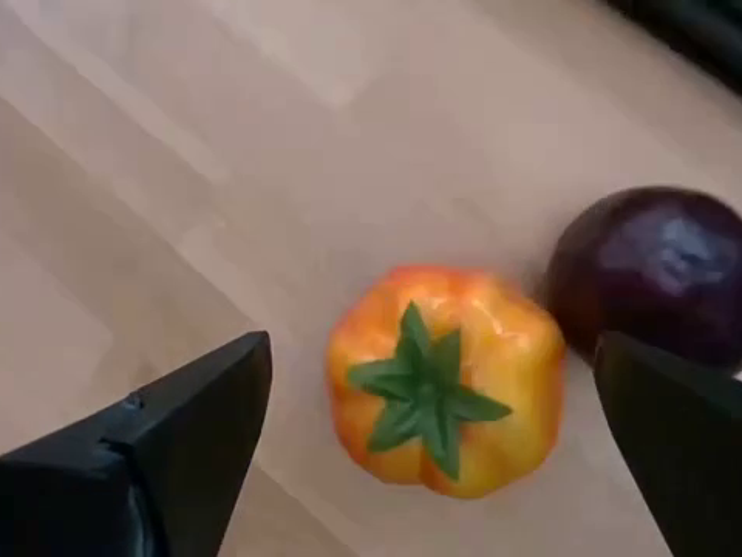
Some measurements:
Reading the image from its top edge downward, does the dark purple ball come before the orange-yellow pepper at (444,379)? Answer: yes
If the camera were centred on the orange-yellow pepper at (444,379) and should pan to centre the dark purple ball, which pan direction would be an error, right or left? Answer: left
Does the left half of the photo contain more or less of the dark purple ball than the right half? Answer: less
